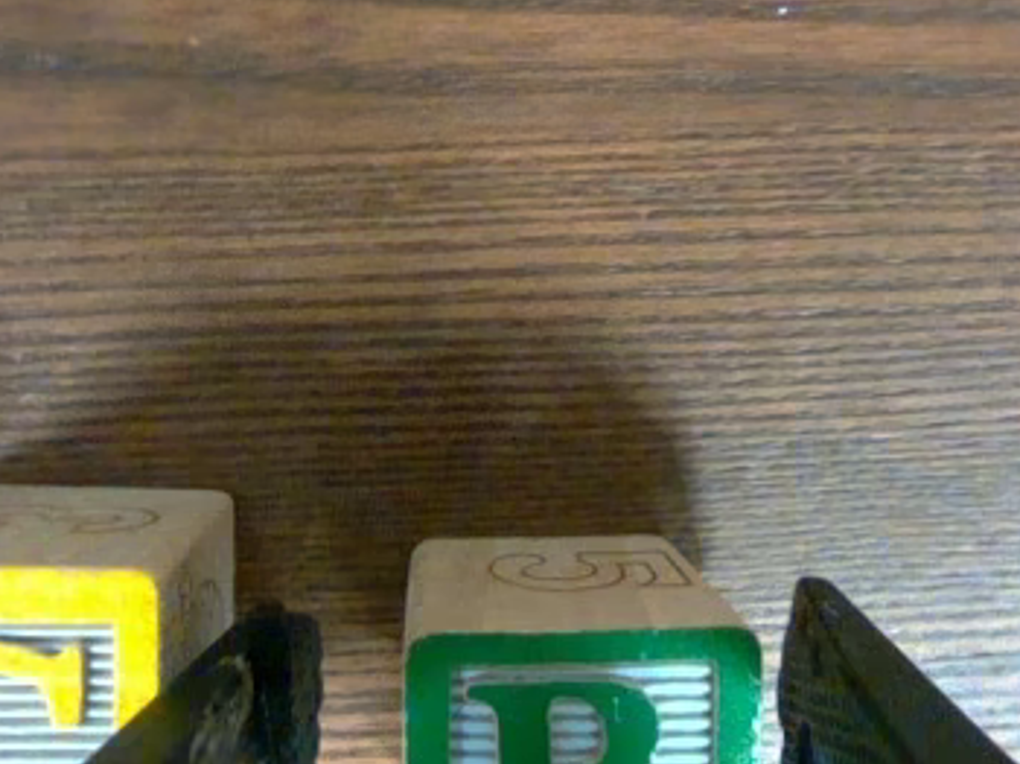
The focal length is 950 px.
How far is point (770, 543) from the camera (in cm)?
11.1
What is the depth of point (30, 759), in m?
0.08
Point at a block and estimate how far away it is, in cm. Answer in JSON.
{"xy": [584, 660], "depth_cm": 7.8}
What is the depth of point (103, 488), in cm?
10.3
